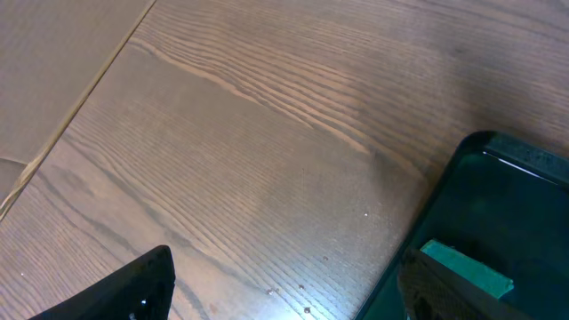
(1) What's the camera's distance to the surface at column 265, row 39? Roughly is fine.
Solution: 16 in
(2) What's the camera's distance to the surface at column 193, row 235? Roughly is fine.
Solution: 14 in
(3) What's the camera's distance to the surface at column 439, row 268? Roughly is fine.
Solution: 3 in
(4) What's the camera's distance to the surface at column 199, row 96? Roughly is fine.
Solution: 16 in
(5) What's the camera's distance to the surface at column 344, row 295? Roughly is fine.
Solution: 11 in
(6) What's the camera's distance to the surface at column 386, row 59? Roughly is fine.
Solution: 13 in
